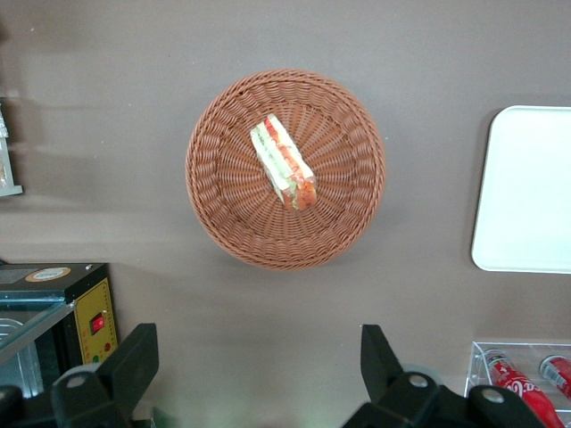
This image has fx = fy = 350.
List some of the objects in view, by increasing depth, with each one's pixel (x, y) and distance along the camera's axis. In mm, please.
wrapped sandwich: [293, 181]; 439 mm
clear plastic bin: [22, 370]; 475 mm
round wicker basket: [230, 193]; 561 mm
white rectangular tray: [523, 224]; 563 mm
red soda can: [502, 372]; 563 mm
clear plastic bin: [526, 358]; 599 mm

